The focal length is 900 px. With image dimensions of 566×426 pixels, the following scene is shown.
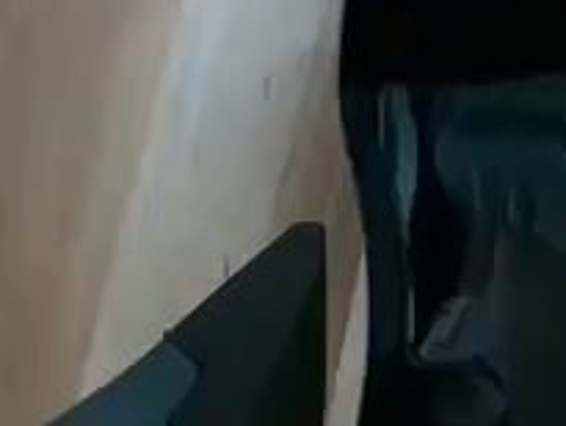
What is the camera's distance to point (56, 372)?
163 mm

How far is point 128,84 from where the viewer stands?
0.172 m

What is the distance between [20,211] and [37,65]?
0.028m

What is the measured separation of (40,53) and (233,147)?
0.040m

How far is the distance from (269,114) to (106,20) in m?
0.036

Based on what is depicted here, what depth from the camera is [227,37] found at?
17.7 centimetres

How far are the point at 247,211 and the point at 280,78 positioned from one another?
27 millimetres

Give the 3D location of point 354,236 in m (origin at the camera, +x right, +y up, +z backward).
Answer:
(0.014, -0.004, -0.177)

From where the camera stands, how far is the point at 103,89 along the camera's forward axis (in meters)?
0.171

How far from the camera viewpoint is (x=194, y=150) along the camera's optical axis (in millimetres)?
173

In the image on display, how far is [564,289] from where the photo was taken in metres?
0.086

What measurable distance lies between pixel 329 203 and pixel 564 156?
4.6 cm

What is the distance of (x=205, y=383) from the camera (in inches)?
2.67

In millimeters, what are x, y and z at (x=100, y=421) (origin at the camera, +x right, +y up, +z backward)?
(-12, -14, -62)

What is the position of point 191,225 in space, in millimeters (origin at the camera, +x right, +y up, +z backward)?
(-17, -2, -171)

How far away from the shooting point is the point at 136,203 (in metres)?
0.170

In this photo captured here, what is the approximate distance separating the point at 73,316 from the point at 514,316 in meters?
0.093

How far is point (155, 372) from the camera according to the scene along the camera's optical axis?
69mm
